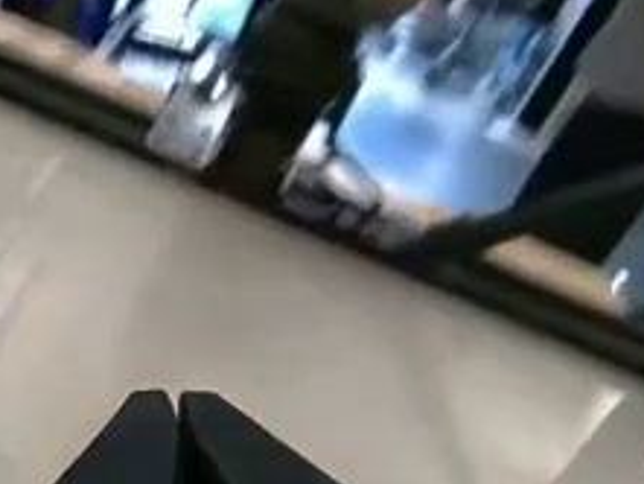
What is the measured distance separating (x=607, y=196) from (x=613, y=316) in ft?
0.391

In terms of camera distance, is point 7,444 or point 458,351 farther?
point 458,351

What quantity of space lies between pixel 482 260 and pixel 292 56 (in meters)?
0.259

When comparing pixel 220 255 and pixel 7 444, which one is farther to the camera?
pixel 220 255

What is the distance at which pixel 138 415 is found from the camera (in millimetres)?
94

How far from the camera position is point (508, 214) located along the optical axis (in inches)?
31.78

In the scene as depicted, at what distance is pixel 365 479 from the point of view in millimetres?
543

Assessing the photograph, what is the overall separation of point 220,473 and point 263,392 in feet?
1.611

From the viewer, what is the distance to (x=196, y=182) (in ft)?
2.528

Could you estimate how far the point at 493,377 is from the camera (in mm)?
720

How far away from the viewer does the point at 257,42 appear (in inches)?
27.92

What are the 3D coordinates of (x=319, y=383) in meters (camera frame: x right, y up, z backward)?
(-0.004, -0.088, -0.603)

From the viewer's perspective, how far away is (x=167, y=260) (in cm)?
64.6

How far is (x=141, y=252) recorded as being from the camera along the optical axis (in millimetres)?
639

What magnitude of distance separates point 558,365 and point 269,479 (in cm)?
72.9

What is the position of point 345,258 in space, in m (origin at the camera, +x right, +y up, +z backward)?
(0.015, -0.013, -0.777)

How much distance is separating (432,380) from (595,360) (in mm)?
210

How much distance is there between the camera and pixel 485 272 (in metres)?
0.838

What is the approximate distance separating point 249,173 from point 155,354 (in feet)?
0.822

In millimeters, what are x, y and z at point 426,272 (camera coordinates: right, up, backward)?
(79, -26, -808)
